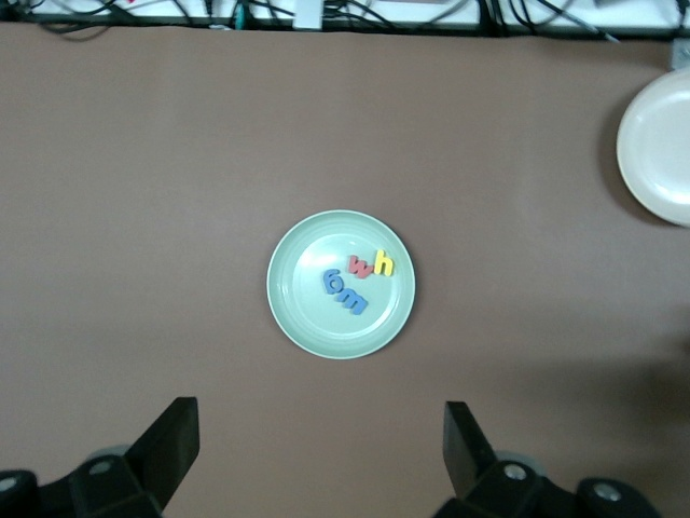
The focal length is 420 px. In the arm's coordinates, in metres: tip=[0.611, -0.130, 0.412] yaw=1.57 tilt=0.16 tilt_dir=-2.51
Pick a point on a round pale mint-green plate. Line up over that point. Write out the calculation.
Round pale mint-green plate: at (327, 328)
Spot straight below the gripper: (371, 321)
Error right in the image: about -0.062 m
Error up in the image: about -0.009 m
Image right, in the arm's axes = (cos(yaw), sin(yaw)) = (cos(1.57), sin(1.57)) = (0.001, 1.000)
Image up, in the arm's axes = (-sin(yaw), cos(yaw)) = (-1.000, 0.001)
Move = error right * image right + error up * image up = -0.062 * (0.001, 1.000) + (-0.009) * (-1.000, 0.001) = (0.009, -0.062) m
Goal = tip + move = (0.611, -0.130) + (0.009, -0.062) = (0.620, -0.192) m
Length of the move = sqrt(0.009^2 + (-0.062)^2) = 0.063 m
Lined up before moving (within 0.02 m)? 0.063 >= 0.02, so no
